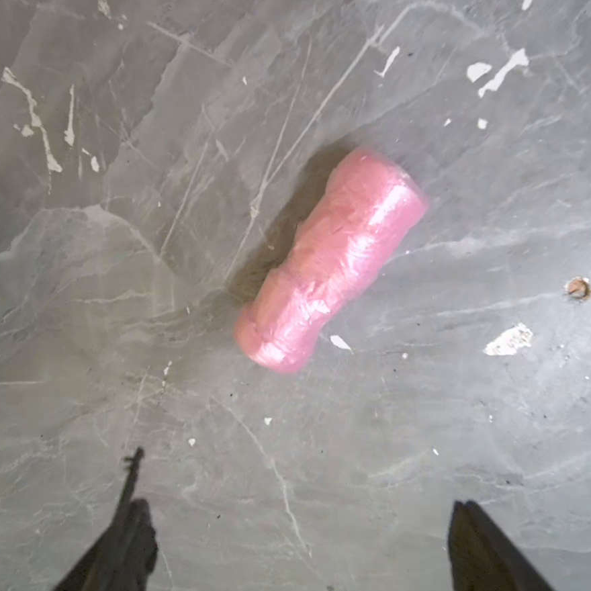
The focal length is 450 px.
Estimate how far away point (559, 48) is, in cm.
19.0
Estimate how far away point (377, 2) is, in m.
0.203
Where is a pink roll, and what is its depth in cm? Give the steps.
Pixel: (373, 204)
Edges: (252, 359), (398, 166)
Size in pixels = √((398 − 252)² + (359 − 166)²) = 242 px
Actual size ≈ 10.1 cm
Depth = focal length × actual size ÷ size in pixels = 450 × 10.1 ÷ 242 = 18.8 cm
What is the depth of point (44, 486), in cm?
29.6
